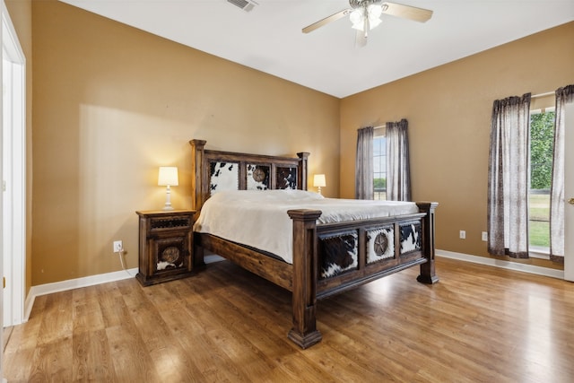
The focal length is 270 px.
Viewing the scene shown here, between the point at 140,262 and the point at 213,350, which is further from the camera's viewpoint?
the point at 140,262

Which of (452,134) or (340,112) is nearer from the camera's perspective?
(452,134)

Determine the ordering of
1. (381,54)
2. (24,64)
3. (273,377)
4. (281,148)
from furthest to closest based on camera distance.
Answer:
(281,148), (381,54), (24,64), (273,377)

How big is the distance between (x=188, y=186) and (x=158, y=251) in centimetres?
99

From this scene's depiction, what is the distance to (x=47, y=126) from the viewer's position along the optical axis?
2.61m

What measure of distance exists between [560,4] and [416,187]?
2.53m

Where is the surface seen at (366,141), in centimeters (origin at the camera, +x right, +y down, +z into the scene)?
(148, -94, 498)

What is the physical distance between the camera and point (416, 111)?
14.1 ft

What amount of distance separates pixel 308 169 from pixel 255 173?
4.37ft

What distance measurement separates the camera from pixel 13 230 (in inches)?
79.0

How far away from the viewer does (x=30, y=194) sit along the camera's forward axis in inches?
94.1

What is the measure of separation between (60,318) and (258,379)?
1752 millimetres

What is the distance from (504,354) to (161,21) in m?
4.26

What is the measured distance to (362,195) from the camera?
5031 millimetres

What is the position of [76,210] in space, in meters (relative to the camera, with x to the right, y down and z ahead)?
(-2.18, 0.20, 2.77)

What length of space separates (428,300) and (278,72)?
379 cm

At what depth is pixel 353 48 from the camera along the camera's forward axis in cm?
360

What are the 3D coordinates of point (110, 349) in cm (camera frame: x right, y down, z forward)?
(-113, 101, 171)

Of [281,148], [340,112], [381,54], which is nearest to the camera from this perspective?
[381,54]

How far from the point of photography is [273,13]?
113 inches

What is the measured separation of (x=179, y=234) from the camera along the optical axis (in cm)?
306

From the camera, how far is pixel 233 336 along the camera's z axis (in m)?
1.85

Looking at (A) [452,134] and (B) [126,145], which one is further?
(A) [452,134]
